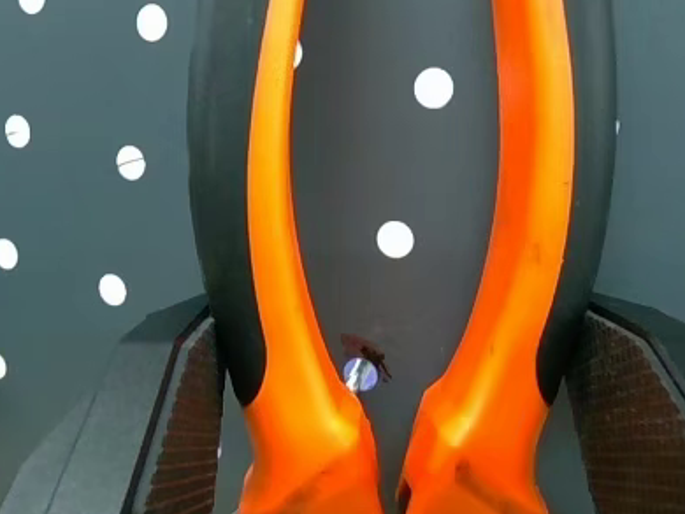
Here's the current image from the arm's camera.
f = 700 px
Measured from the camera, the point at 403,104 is 10 cm away.
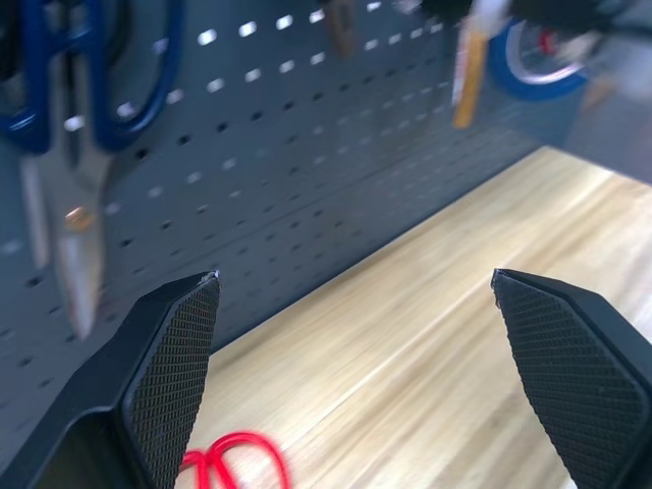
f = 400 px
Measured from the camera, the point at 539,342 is 8 cm away.
